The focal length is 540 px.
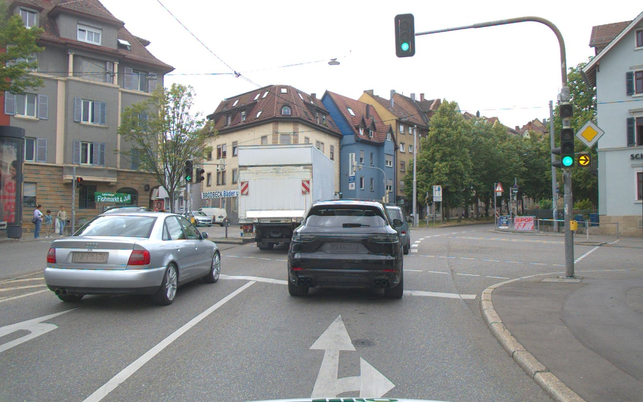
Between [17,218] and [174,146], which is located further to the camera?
[174,146]

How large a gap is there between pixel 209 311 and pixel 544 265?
10510 mm

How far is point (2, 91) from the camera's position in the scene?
66.5ft

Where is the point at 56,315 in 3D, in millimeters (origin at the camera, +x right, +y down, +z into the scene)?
(-3568, 1487, 7147)

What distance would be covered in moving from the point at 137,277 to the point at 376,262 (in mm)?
3459

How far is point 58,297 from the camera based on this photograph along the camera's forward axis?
24.0ft

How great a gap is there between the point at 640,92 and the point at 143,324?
38644 millimetres

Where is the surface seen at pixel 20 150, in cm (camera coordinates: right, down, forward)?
(-1390, -204, 2454)

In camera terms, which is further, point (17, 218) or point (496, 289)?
point (17, 218)

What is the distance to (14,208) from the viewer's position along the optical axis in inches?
951

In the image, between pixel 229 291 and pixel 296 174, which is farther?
pixel 296 174

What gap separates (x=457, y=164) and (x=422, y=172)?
13.6ft

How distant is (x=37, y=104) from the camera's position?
138 feet

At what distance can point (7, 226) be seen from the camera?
912 inches

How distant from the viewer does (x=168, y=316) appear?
24.0ft

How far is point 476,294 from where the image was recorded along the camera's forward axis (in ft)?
31.0

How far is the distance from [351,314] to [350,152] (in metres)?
62.9

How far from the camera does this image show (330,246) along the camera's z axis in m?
8.38

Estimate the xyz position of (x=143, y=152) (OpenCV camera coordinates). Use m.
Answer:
(-15.10, -3.57, 44.46)

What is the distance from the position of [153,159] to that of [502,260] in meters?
32.3

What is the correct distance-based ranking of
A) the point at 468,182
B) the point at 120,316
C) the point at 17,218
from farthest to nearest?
the point at 468,182 → the point at 17,218 → the point at 120,316

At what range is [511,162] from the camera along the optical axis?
203 ft

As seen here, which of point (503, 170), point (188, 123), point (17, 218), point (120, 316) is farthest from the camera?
point (503, 170)
